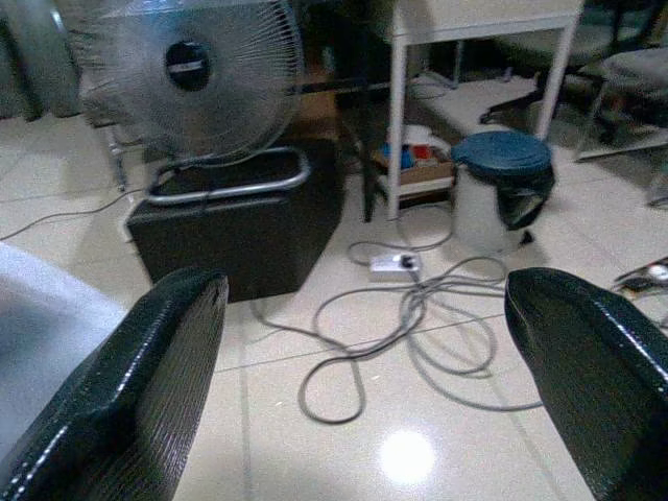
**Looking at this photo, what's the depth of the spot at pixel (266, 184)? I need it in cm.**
96cm

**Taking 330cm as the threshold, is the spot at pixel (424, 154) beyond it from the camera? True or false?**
false

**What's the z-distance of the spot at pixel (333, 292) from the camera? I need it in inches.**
44in

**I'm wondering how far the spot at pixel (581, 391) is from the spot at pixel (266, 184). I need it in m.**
0.92m

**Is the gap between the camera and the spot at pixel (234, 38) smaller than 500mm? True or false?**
false

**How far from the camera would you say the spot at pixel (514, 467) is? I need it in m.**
0.76m

